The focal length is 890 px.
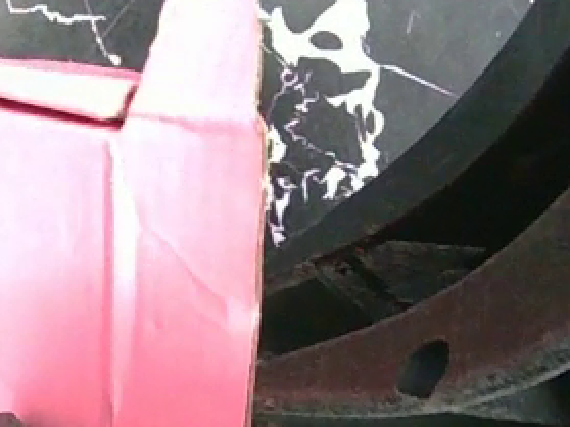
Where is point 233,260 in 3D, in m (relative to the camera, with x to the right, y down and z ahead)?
(-0.007, 0.006, 0.120)

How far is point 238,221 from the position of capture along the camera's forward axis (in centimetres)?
11.9

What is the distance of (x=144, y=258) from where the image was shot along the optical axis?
0.401 ft

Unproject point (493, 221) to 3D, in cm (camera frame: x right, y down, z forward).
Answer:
(3.2, 0.2, 14.4)

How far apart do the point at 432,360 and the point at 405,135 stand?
0.439 feet

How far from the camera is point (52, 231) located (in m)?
0.132

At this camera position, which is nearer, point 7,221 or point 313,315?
point 7,221

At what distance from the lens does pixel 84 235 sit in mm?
126

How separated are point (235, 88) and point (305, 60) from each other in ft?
0.366

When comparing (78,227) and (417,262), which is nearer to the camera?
(78,227)

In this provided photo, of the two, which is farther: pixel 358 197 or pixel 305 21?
pixel 305 21

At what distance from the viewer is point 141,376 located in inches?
4.94

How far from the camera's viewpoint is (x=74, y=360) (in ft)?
0.432

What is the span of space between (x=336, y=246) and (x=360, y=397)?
34 millimetres

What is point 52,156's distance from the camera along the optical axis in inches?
5.09

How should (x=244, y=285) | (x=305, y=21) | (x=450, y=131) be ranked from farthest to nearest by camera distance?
(x=305, y=21) > (x=450, y=131) > (x=244, y=285)

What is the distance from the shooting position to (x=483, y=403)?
11.1cm

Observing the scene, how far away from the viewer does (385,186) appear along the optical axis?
0.499 ft

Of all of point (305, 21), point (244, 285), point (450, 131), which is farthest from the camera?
point (305, 21)

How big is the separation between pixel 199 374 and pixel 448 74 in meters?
0.151

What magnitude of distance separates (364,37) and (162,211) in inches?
5.04

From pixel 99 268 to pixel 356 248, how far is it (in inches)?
1.83

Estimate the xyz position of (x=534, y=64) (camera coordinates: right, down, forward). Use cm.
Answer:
(3.3, -2.0, 13.0)
